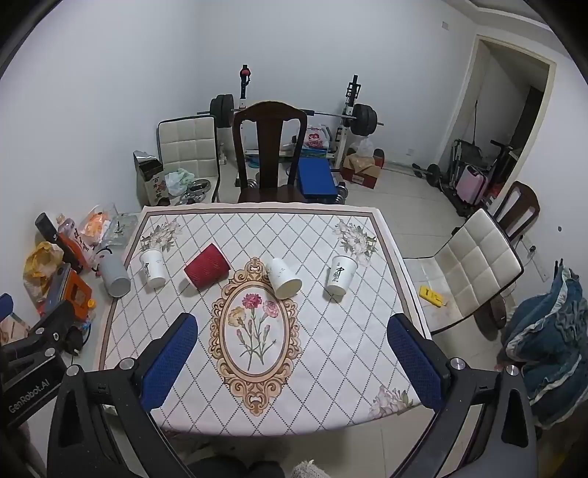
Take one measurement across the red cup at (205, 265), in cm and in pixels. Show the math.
Physical span ≈ 7.9 cm
Opposite edges: (197, 255), (217, 280)
Span in pixels = sqrt((217 - 197)^2 + (280 - 255)^2) = 32 px
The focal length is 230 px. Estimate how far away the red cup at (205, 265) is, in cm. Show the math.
Depth = focal length * physical span / span in pixels = 230 * 7.9 / 32 = 56.8 cm
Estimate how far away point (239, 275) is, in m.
0.587
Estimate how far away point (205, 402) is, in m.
0.373
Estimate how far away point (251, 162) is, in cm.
227.4
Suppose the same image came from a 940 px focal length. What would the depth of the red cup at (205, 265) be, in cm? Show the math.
Depth = focal length * physical span / span in pixels = 940 * 7.9 / 32 = 232.1 cm
